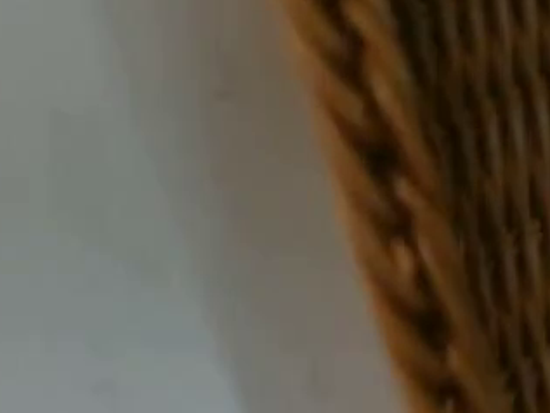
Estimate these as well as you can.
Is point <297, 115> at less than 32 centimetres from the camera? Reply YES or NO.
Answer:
YES
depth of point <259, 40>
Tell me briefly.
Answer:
Around 21.2 centimetres.
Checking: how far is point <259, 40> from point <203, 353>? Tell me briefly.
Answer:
Around 6.2 centimetres.
